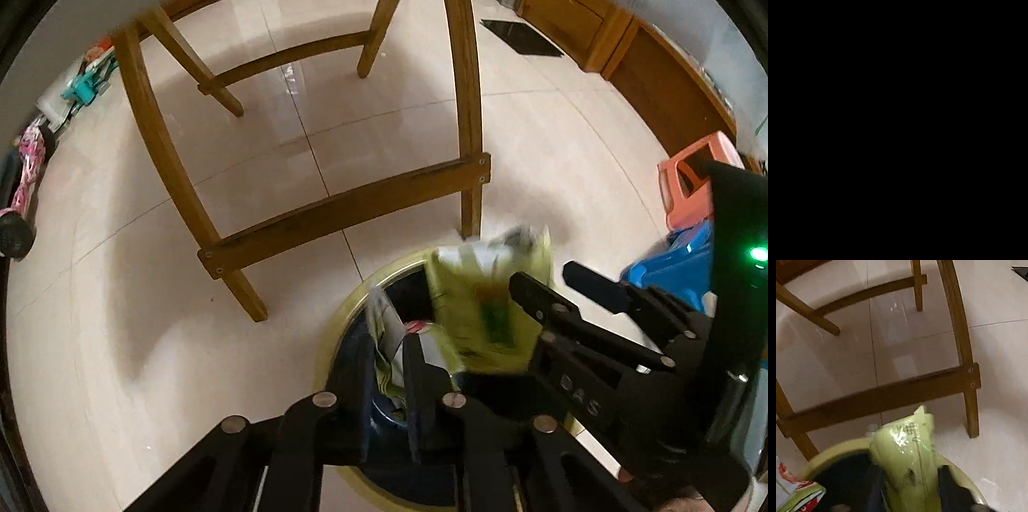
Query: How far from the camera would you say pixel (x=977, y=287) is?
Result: 76.5 centimetres
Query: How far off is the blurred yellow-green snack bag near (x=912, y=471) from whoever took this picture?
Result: 10.5 centimetres
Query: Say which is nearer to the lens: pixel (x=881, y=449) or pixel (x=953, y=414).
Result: pixel (x=881, y=449)
